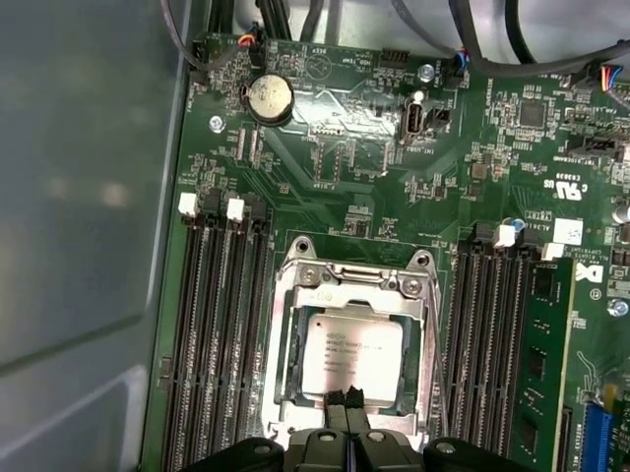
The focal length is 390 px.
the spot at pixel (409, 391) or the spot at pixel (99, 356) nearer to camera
spot at pixel (99, 356)
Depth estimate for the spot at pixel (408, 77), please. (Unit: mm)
183
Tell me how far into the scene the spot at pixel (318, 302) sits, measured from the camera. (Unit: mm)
173
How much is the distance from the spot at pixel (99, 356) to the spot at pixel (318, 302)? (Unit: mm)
87
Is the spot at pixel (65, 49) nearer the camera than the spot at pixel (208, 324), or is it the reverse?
spot at pixel (65, 49)
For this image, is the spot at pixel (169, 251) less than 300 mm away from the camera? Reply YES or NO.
YES.
